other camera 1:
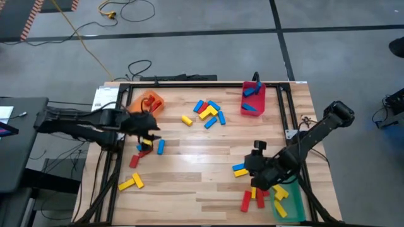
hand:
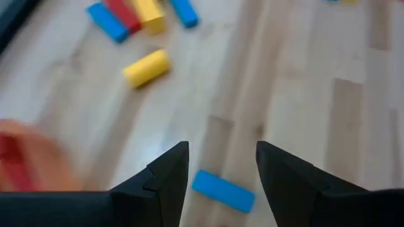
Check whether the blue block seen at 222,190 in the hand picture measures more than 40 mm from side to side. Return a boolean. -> False
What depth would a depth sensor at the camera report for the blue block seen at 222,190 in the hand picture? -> Maybe 242 mm.
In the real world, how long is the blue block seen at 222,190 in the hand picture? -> 76 mm, roughly.
